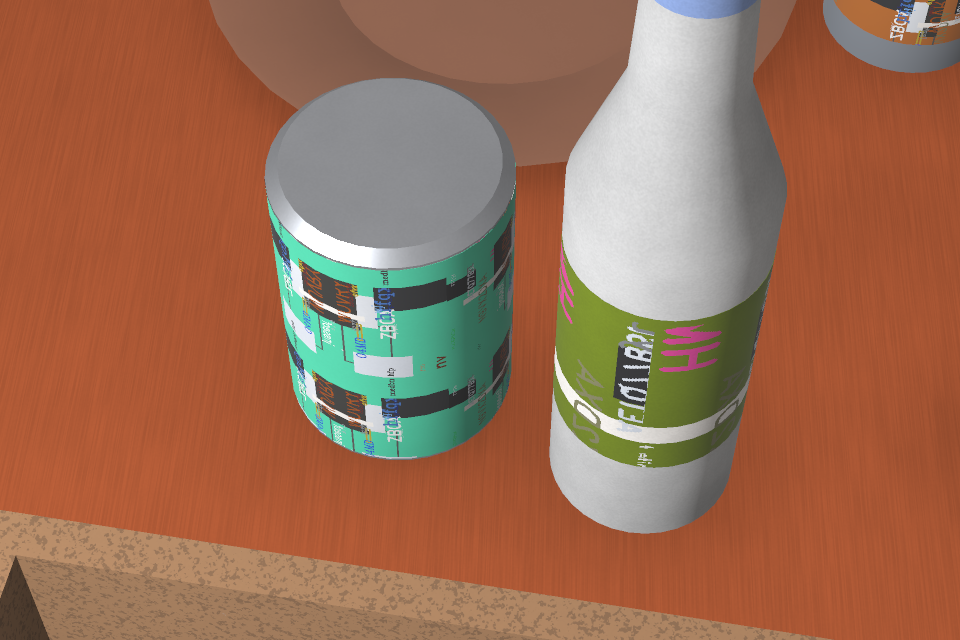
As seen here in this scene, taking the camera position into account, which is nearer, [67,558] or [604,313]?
[67,558]

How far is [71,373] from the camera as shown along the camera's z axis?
0.641 meters

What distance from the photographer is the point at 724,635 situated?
1.480 ft

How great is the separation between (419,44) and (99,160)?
13.0 cm

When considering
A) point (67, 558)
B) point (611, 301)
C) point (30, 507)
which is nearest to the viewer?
point (67, 558)

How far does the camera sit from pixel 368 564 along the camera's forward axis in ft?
1.963

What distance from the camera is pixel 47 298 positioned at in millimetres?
660

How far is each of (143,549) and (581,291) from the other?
141 mm

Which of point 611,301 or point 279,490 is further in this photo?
point 279,490

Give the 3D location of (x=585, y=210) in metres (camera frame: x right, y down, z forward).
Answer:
(0.028, -0.029, 0.500)

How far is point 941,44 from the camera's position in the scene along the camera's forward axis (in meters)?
0.714

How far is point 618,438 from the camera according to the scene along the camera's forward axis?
1.850 feet

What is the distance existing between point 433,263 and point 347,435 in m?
0.097

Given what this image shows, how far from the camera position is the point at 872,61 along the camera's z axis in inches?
28.58

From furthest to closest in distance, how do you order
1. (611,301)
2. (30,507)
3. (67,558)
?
(30,507) > (611,301) > (67,558)

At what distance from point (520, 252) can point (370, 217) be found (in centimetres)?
14.0

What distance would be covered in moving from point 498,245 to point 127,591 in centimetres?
15.5

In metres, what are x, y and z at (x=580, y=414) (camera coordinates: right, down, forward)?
(0.030, 0.028, 0.568)

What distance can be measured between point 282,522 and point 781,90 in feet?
0.853

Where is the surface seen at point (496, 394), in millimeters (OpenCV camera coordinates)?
(5, 24, 618)

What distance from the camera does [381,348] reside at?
566 mm

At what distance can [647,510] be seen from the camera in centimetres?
59.3
